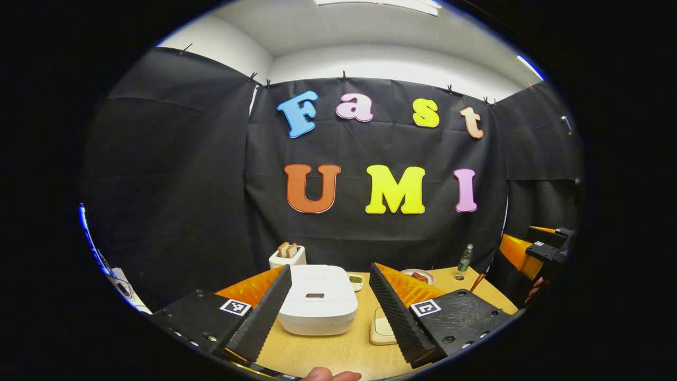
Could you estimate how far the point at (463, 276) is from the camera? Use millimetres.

roughly 565 millimetres

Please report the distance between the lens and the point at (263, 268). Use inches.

roughly 34.6 inches

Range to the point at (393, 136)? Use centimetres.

roughly 83.8 centimetres

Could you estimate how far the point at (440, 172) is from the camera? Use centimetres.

roughly 81.5 centimetres

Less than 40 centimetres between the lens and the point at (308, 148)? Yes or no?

no

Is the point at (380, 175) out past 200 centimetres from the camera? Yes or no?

no

